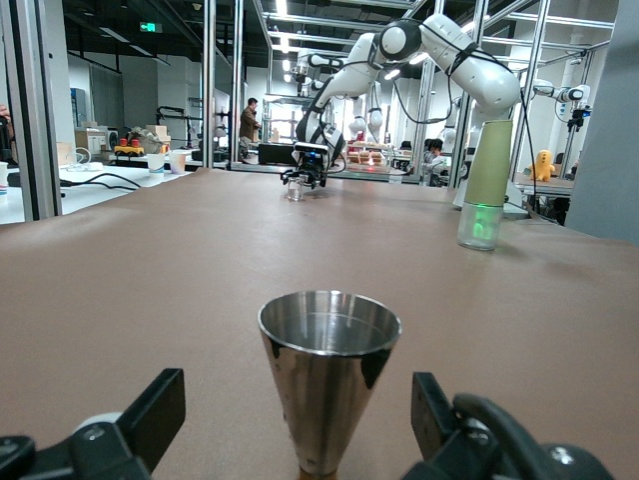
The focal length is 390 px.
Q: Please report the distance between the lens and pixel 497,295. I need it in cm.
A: 49.8
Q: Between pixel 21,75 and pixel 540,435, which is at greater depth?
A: pixel 21,75
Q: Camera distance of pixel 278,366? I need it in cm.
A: 12.0
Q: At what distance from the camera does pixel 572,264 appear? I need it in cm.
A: 67.6
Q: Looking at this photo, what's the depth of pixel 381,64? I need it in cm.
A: 116.2
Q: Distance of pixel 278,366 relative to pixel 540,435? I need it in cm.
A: 22.4
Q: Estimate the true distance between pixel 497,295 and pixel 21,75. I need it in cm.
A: 74.3
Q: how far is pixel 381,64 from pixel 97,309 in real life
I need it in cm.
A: 107.0
